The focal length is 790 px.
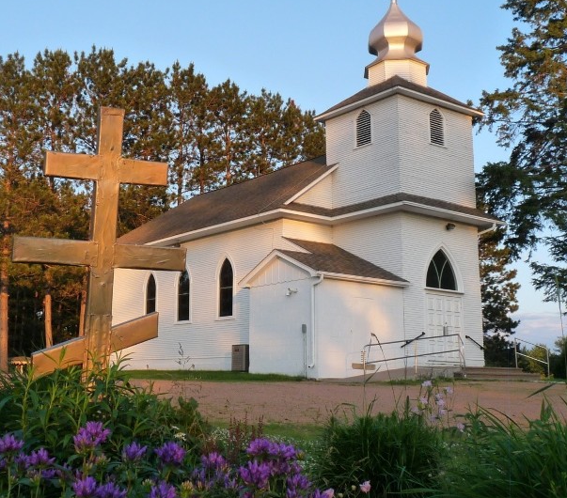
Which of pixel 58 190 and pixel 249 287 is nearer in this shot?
pixel 249 287

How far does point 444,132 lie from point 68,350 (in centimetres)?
2319

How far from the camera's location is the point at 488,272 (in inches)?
1847

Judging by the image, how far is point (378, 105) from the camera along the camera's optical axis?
27.2m

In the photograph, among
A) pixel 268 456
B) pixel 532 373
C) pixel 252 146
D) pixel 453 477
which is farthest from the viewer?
pixel 252 146

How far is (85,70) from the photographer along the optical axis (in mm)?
48681

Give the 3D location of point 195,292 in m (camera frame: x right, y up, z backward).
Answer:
(-3.36, -1.66, -30.32)

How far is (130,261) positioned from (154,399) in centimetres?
254

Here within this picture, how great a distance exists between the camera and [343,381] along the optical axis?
884 inches

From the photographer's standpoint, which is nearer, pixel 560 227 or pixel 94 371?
pixel 94 371

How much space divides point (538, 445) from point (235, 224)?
24296 millimetres

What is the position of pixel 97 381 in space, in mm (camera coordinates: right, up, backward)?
(-1161, -825, -5011)

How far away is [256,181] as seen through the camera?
34.5 m

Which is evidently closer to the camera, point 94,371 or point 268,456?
point 268,456

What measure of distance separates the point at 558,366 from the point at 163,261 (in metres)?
28.1

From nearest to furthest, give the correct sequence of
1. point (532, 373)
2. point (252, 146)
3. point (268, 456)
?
point (268, 456) → point (532, 373) → point (252, 146)

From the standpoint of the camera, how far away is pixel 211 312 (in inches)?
1152

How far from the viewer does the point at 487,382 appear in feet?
66.5

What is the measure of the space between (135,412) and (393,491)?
1.62 metres

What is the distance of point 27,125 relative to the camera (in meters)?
44.1

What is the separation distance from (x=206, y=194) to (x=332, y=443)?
110 ft

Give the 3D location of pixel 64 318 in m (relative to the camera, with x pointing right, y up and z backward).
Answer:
(-12.78, -4.03, -46.92)

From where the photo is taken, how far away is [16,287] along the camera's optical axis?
1636 inches
